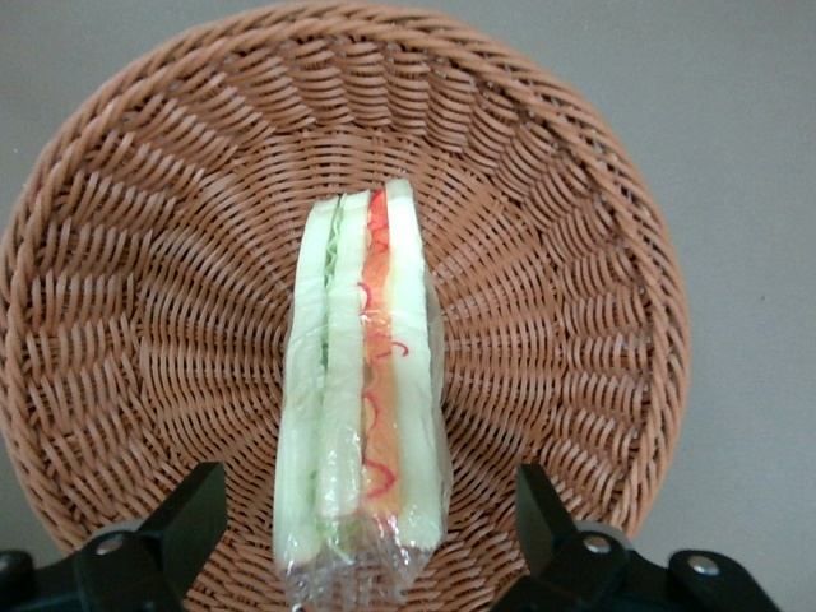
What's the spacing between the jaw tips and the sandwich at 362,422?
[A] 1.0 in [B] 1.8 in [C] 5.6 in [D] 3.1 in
[A]
